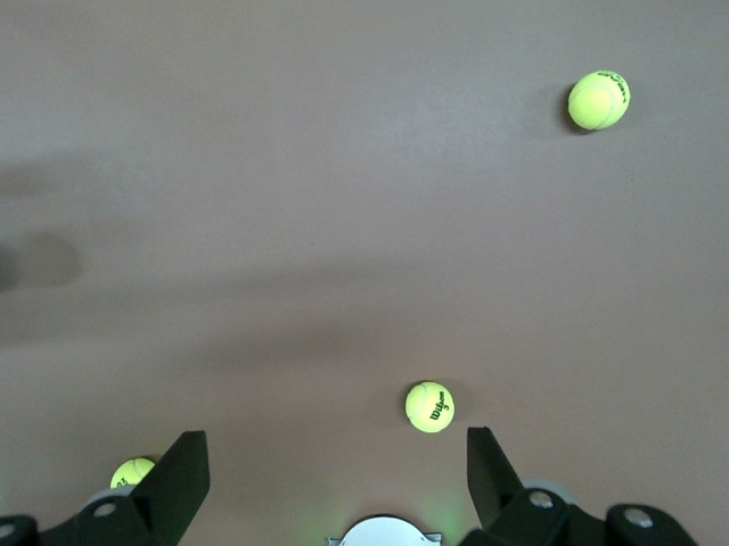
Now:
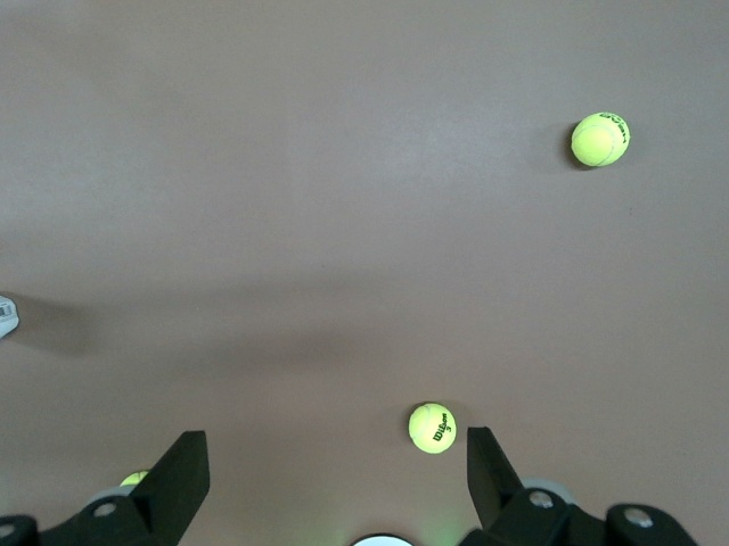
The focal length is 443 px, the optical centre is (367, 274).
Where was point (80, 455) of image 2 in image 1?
[74, 444]
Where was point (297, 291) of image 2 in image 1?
[287, 271]
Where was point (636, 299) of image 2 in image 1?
[638, 269]
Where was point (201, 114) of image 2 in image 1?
[178, 88]
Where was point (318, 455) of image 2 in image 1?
[314, 438]
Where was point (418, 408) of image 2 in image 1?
[415, 388]
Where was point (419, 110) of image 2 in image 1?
[407, 76]
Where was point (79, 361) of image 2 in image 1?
[67, 349]
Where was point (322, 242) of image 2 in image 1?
[311, 219]
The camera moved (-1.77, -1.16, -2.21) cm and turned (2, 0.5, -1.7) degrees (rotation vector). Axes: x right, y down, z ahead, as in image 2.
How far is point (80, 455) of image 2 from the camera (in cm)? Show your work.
In image 1: (74, 444)
Lens distortion: small
Without the rotation = (74, 444) rotated by (-2, -0.5, 1.7) degrees = (59, 454)
Disparity in x = 59 - 80 = -21 px
Pixels from centre = 59 - 367 = -308 px
Depth = (focal length * move right - pixels from centre * move ahead) / disparity = (443 * (-1.77) - (-308) * (-2.21)) / (-21) = (-784.11 - 680.68) / (-21) = -1464.79 / (-21) = 69.8 cm
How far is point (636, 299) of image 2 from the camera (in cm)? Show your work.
In image 1: (638, 269)
Lens distortion: small
Without the rotation = (638, 269) rotated by (-2, -0.5, 1.7) degrees = (633, 292)
Disparity in y = 292 - 299 = -7 px, too small to triangulate
Estimated depth: about 63.2 cm
